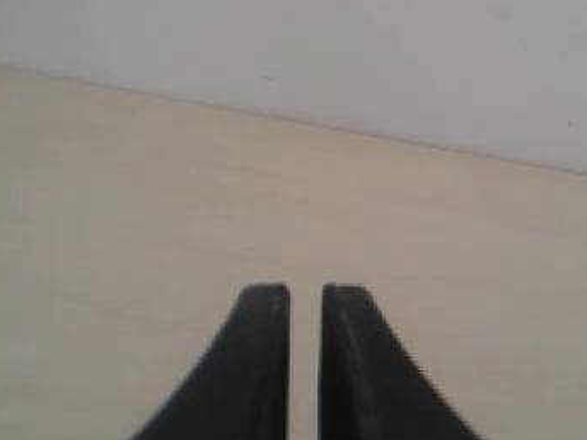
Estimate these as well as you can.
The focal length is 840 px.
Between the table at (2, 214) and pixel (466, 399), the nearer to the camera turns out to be pixel (466, 399).
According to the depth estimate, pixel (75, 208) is 52.4 centimeters from the camera.
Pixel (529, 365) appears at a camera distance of 46.2 centimeters.
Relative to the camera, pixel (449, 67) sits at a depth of 64.2 centimeters.
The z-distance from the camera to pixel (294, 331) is 45.6 centimeters.
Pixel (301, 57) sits 65.3 centimeters from the camera.
